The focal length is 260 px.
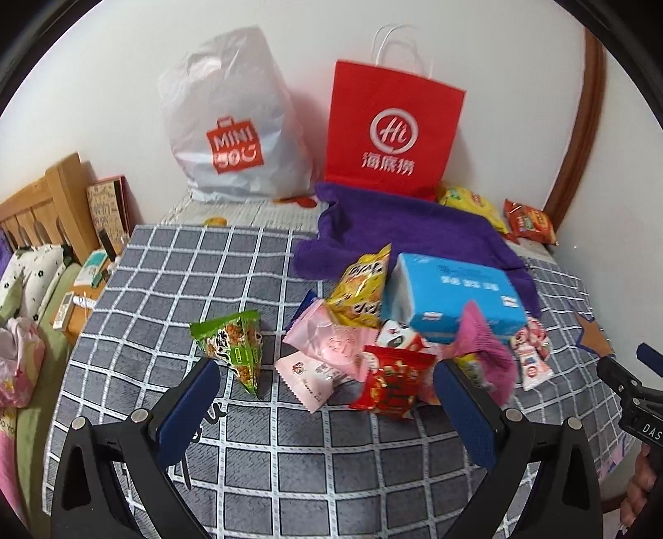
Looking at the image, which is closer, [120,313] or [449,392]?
[449,392]

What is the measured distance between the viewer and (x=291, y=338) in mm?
202

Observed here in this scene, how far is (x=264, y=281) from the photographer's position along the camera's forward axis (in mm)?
295

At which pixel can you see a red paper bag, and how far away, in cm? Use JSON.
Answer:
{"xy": [391, 132], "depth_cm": 40.2}

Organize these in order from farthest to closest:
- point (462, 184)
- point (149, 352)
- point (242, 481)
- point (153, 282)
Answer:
1. point (462, 184)
2. point (153, 282)
3. point (149, 352)
4. point (242, 481)

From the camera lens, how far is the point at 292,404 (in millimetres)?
190

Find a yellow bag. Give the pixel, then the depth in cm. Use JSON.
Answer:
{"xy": [362, 286], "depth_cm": 23.3}

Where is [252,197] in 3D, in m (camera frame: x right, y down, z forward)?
(-0.146, -0.136, 0.449)

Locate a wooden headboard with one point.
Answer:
(41, 207)

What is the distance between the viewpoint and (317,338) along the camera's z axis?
202mm

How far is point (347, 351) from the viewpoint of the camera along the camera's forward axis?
7.68 inches

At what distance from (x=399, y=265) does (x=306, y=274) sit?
11.0 centimetres

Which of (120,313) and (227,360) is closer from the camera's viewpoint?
(227,360)

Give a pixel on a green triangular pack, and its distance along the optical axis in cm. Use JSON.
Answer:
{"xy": [234, 346], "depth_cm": 18.5}

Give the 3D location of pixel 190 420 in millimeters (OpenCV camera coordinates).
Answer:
(-51, 53, 69)

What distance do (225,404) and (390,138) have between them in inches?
18.21

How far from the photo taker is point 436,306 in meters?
0.22

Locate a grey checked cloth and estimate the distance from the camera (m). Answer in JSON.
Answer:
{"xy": [265, 447], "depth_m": 0.159}

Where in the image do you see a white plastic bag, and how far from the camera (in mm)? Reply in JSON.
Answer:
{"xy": [232, 120], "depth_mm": 335}

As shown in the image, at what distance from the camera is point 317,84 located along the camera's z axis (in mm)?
427

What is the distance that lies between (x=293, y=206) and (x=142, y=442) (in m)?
0.44

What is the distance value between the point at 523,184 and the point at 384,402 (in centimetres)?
72.8

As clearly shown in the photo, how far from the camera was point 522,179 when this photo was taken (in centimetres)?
54.1
